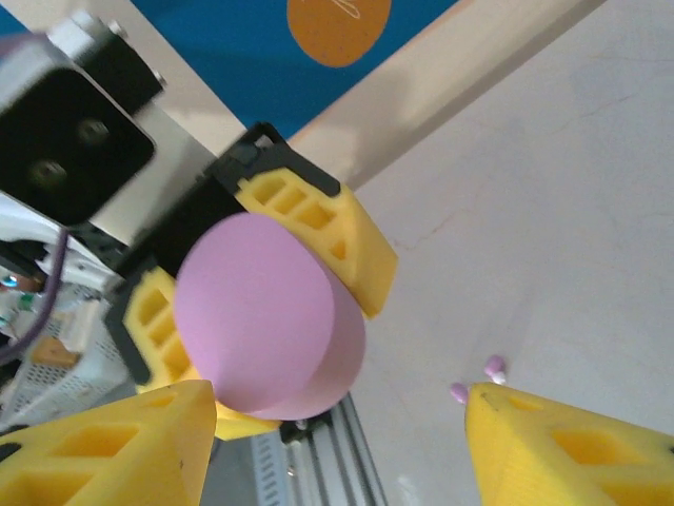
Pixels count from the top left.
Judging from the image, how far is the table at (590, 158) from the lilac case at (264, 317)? 20.3 inches
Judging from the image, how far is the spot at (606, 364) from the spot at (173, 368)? 14.6 inches
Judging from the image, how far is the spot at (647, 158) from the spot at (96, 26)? 20.4 inches
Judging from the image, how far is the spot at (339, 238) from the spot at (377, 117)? 25.7 inches
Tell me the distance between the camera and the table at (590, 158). 19.0 inches
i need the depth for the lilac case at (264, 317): 3.8 inches
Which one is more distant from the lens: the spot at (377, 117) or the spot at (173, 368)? the spot at (377, 117)
